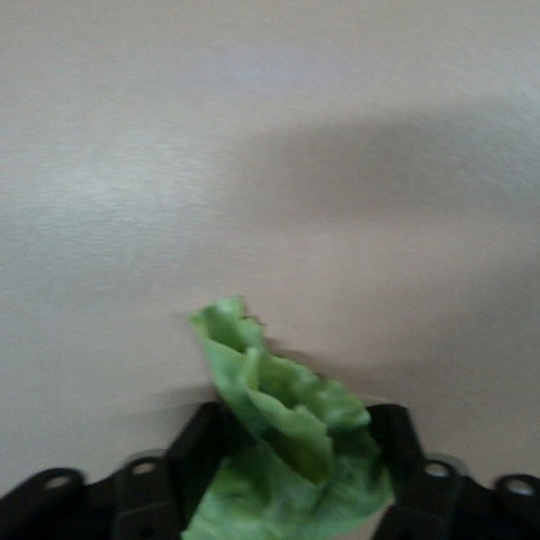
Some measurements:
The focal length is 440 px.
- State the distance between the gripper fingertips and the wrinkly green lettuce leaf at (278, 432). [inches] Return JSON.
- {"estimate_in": 1.5}
